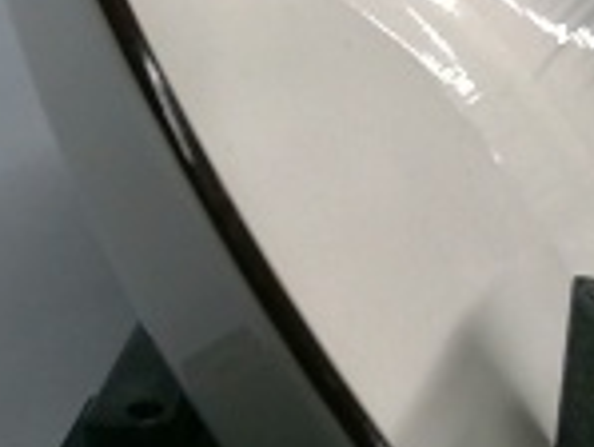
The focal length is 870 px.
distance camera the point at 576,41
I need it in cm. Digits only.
20.7
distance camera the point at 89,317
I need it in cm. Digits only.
14.4
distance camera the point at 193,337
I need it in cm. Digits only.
6.7
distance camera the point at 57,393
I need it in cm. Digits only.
13.5
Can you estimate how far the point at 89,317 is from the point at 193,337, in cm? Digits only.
8.2
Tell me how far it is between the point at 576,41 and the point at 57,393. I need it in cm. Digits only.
14.4
